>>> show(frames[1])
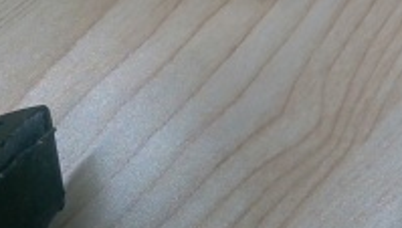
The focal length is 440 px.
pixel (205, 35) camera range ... 0.121 m
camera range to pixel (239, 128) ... 0.108 m
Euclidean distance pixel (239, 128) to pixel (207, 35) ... 0.029 m
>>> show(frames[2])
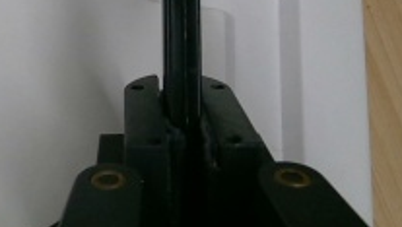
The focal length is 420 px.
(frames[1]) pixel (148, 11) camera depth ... 0.126 m
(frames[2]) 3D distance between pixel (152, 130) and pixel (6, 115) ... 0.101 m
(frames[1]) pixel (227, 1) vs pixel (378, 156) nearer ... Pixel (378, 156)
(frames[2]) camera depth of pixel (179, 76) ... 0.087 m
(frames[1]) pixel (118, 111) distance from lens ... 0.113 m
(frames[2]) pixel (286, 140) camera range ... 0.230 m
